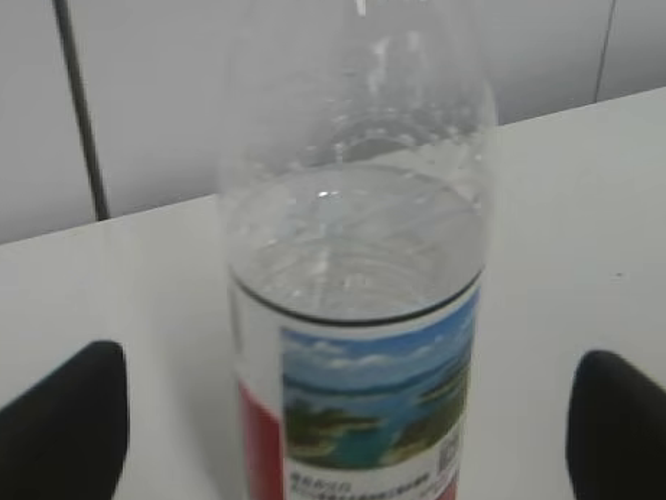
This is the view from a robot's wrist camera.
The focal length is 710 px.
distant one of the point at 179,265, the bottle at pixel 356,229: the point at 179,265
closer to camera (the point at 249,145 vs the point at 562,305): the point at 562,305
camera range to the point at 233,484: 26.8 centimeters
